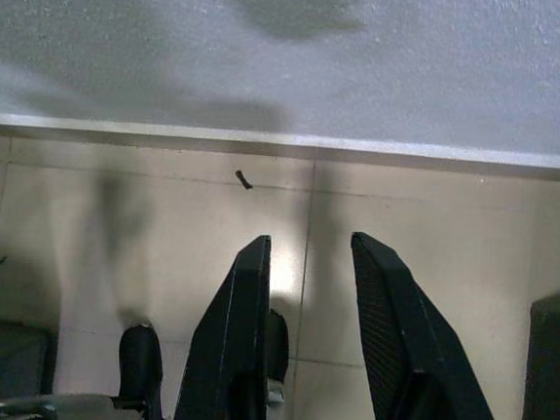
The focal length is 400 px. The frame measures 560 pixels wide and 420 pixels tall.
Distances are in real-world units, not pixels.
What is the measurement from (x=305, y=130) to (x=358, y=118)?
0.097 m

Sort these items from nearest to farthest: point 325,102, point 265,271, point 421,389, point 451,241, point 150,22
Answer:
1. point 421,389
2. point 265,271
3. point 150,22
4. point 325,102
5. point 451,241

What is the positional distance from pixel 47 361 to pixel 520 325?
0.836 m

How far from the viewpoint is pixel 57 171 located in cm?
73.5

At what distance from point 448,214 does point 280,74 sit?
0.454 m

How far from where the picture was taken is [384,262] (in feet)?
0.297

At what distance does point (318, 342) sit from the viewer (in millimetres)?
688

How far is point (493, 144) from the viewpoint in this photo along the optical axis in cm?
55.1

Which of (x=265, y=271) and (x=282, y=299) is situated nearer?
(x=265, y=271)

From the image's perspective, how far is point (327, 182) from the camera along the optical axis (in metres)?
0.709

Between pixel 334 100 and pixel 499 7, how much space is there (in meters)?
0.209

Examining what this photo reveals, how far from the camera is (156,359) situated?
2.240 ft

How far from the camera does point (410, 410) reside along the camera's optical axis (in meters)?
0.073

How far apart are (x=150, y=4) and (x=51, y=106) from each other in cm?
37.4

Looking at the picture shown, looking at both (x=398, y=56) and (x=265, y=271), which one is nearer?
(x=265, y=271)

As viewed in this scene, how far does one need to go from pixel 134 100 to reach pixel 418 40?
36.1 cm

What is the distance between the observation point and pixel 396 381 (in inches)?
2.89

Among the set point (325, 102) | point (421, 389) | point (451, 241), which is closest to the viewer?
point (421, 389)

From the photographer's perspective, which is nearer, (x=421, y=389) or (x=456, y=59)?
(x=421, y=389)

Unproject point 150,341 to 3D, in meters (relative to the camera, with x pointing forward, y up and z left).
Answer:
(0.679, -0.228, 0.225)

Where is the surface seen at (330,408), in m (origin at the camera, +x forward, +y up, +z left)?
(0.678, -0.338, -0.086)

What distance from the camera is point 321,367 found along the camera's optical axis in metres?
0.684

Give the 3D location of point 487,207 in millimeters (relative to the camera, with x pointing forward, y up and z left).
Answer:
(696, 6, -364)
